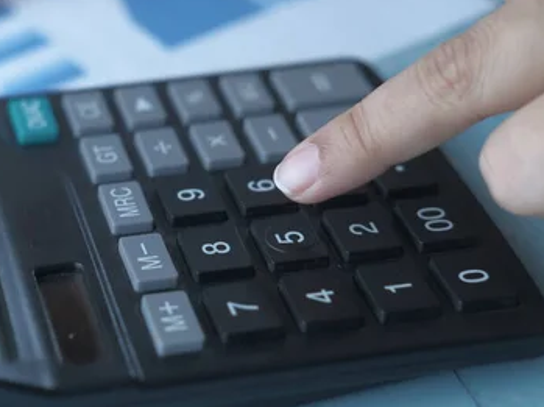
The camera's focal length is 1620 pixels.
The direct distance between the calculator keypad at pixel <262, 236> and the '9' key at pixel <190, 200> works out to 0.018 metres.
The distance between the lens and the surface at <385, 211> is 0.334 metres.
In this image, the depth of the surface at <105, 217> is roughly 0.331 metres.
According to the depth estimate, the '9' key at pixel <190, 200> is 0.335 metres from the camera.
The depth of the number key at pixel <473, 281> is 0.316 metres.
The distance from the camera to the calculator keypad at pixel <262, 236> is 0.326 metres.
